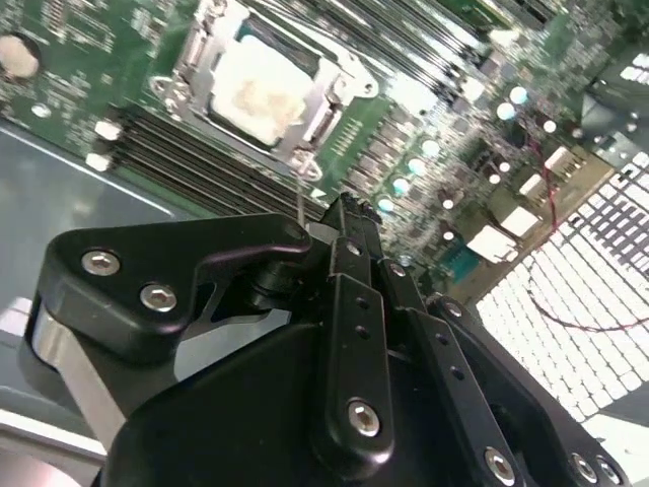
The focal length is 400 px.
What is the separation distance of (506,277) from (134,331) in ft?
0.69

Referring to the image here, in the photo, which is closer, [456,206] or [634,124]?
[634,124]

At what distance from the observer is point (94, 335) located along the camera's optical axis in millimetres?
66

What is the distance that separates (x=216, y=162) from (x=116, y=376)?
0.598 ft

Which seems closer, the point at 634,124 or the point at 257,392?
the point at 257,392

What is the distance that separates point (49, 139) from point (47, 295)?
20.5 centimetres

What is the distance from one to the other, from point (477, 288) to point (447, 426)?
18.3cm

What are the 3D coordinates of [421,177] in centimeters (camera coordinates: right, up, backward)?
(5.7, 3.7, -23.3)

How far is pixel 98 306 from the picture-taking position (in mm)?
64

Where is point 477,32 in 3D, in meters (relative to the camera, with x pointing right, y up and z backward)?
(0.074, 0.099, -0.190)

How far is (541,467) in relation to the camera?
8.1cm

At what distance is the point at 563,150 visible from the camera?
0.677 ft

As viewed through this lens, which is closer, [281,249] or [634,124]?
[281,249]

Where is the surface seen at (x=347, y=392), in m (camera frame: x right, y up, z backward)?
(0.004, -0.024, -0.065)

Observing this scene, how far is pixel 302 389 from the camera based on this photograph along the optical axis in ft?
0.23

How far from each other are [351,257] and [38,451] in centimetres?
12.0

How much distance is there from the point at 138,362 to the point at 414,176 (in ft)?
0.64

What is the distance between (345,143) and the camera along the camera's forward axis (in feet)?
0.73

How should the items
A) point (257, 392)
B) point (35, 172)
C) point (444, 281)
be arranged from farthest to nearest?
1. point (444, 281)
2. point (35, 172)
3. point (257, 392)

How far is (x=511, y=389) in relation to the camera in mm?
95

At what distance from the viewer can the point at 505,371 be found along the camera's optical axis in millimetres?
98

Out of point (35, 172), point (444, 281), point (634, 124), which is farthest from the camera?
point (444, 281)

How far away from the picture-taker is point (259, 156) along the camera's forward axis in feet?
0.75
